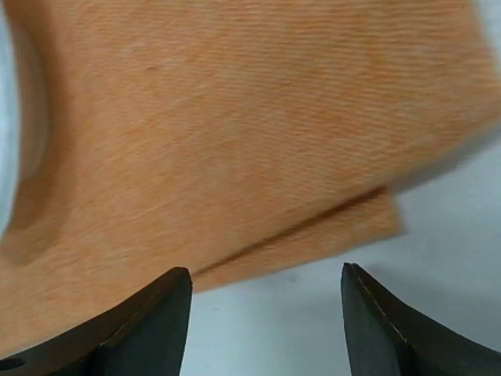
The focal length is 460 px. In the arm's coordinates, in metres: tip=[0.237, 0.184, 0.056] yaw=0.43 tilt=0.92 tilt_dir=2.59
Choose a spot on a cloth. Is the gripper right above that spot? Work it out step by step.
Cloth: pixel (247, 82)
Going straight down, the gripper lands at: (304, 261)
Offset right in the image: about -0.017 m
Offset up in the image: about 0.064 m
Image right, in the arm's axes = (cos(yaw), sin(yaw)) = (cos(0.43), sin(0.43)) = (0.909, 0.417)
Image up, in the arm's axes = (-sin(yaw), cos(yaw)) = (-0.417, 0.909)
Move = offset right * image right + offset up * image up = -0.017 * (0.909, 0.417) + 0.064 * (-0.417, 0.909) = (-0.042, 0.051) m
New position = tip + move = (0.237, 0.184) + (-0.042, 0.051) = (0.195, 0.235) m
Distance to move = sqrt((-0.042)^2 + 0.051^2) = 0.066 m
Lined up (within 0.02 m)? 0.066 >= 0.02, so no
